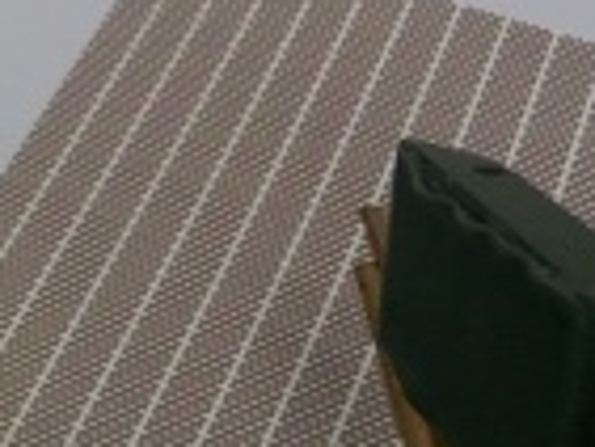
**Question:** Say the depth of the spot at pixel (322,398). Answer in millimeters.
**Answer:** 214 millimetres

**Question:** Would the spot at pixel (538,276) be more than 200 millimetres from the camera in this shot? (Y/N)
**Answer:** N

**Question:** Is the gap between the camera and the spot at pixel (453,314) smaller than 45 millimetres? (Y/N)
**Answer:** N

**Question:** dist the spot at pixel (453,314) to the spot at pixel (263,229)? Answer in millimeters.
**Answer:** 140 millimetres

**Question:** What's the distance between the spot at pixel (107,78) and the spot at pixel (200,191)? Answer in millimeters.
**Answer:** 44 millimetres

